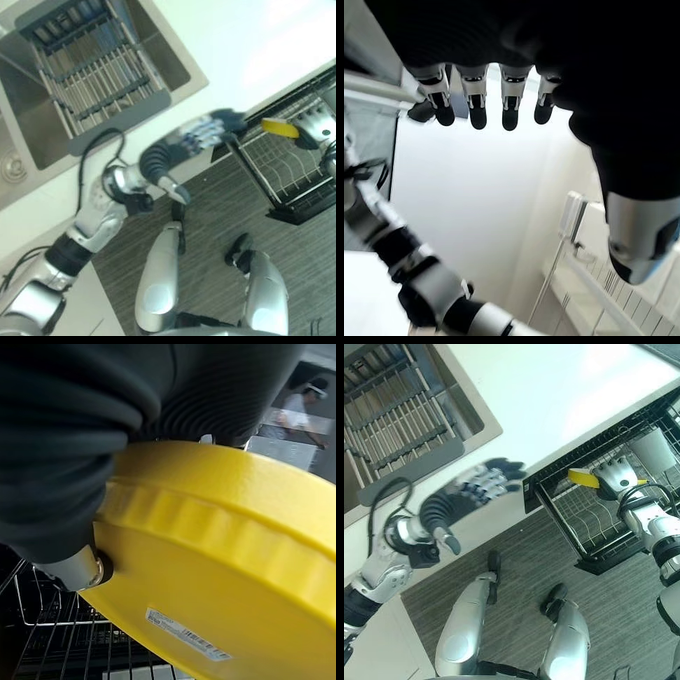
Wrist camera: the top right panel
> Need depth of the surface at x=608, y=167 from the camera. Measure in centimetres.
7.1
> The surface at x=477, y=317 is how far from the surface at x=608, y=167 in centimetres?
29.3
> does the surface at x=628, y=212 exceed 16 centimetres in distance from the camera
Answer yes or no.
No.
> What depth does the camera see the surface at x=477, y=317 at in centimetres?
27.5
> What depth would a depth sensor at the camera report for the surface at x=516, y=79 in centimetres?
14.2
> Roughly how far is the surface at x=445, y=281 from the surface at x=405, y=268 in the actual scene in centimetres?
6.2
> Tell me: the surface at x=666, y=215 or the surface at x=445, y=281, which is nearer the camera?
surface at x=666, y=215
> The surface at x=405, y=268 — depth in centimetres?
31.4
